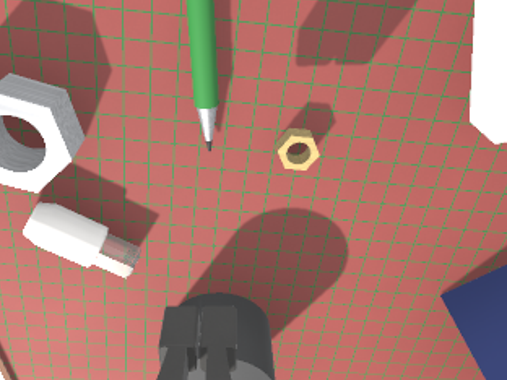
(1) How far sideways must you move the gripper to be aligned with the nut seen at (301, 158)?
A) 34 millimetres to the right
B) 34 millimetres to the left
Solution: A
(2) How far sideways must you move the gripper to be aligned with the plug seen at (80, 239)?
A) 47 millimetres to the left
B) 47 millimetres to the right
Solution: A
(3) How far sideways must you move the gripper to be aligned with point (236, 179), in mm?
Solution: 11 millimetres to the right
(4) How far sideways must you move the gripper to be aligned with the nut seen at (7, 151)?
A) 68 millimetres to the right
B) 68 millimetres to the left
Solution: B
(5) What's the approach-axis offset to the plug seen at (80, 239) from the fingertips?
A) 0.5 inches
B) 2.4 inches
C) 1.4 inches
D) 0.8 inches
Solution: C
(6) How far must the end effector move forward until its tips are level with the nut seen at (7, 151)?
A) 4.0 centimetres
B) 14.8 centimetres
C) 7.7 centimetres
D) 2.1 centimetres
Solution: A
